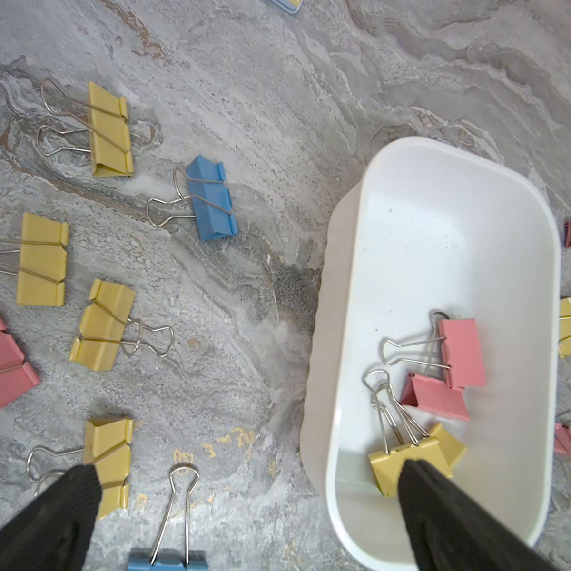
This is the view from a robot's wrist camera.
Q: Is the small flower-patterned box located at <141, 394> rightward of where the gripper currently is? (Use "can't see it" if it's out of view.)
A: can't see it
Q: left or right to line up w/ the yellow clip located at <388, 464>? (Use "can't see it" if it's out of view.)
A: right
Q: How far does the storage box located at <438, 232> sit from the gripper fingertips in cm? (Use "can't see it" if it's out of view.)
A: approximately 26.4 cm
